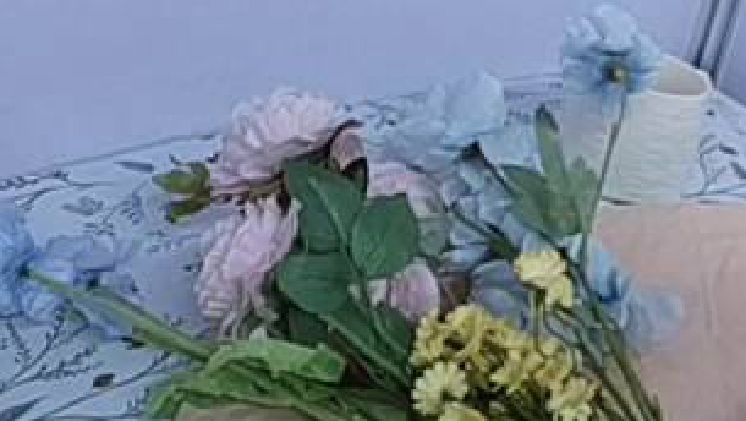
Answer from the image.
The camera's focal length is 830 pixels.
In a photo editor, should I drag the pale blue bloom near column 605, row 42 right or left to bring it horizontally closer to the green leaf near column 328, row 197?
Answer: left
To wedge a folded napkin into the gap between the pale blue bloom near column 605, row 42 and the green leaf near column 328, row 197, which side of the pale blue bloom near column 605, row 42 should it go against, from the camera's view: left or right?
Answer: left
